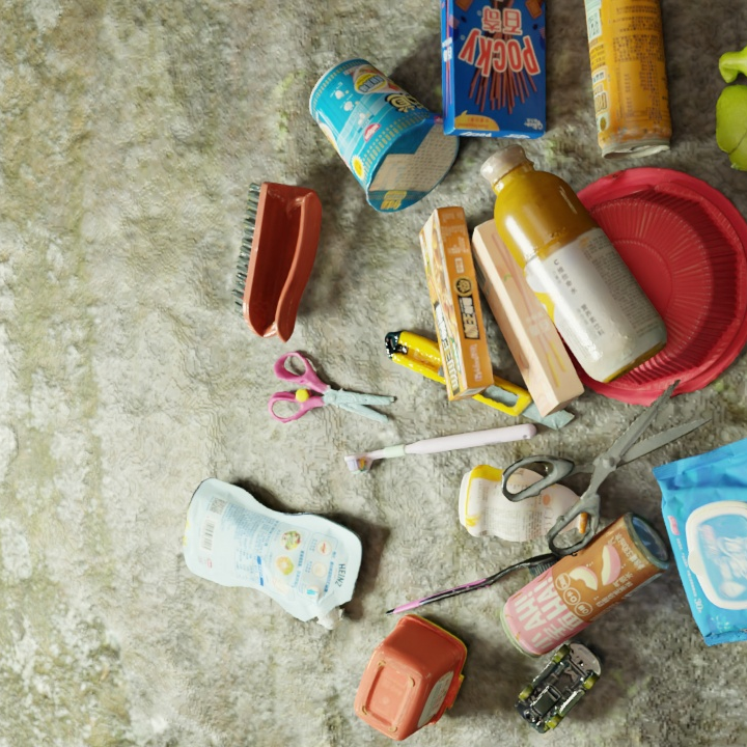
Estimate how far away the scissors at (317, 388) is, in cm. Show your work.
Edges: (268, 400), (395, 400)
Real size across the line of sight ~ 12.1 cm
Size in the image = 395 - 268 = 127 px
Focal length ~ 950 px
Distance = focal length * real size / size in the image = 950 * 12.1 / 127 = 90.5 cm
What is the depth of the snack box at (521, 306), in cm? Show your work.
Edges: (480, 223), (565, 408)
Real size across the line of sight ~ 16.8 cm
Size in the image = sqrt((565 - 480)**2 + (408 - 223)**2) = 204 px
Distance = focal length * real size / size in the image = 950 * 16.8 / 204 = 78.2 cm
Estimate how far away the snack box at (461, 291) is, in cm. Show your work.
Edges: (440, 207), (473, 395)
Real size across the line of sight ~ 16.2 cm
Size in the image = sqrt((473 - 440)**2 + (395 - 207)**2) = 191 px
Distance = focal length * real size / size in the image = 950 * 16.2 / 191 = 80.6 cm
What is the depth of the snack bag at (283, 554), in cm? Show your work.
Edges: (185, 521), (356, 583)
Real size across the line of sight ~ 17.9 cm
Size in the image = sqrt((356 - 185)**2 + (583 - 521)**2) = 182 px
Distance = focal length * real size / size in the image = 950 * 17.9 / 182 = 93.4 cm
